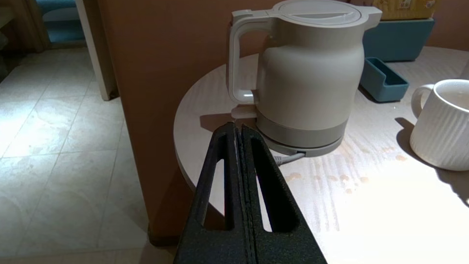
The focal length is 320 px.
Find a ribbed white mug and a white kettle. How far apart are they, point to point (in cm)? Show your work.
Ribbed white mug: pixel (461, 124), depth ≈ 38.9 cm
White kettle: pixel (305, 67), depth ≈ 38.6 cm
Offset across the image ≈ 21.1 cm
Depth offset = 38.9 - 38.6 = 0.3 cm
Total distance = √(offset across the image² + depth offset²) = √(21.1² + 0.3²) = 21.1 cm
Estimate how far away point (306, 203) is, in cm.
39.4
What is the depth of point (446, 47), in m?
0.801
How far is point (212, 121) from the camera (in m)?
0.529
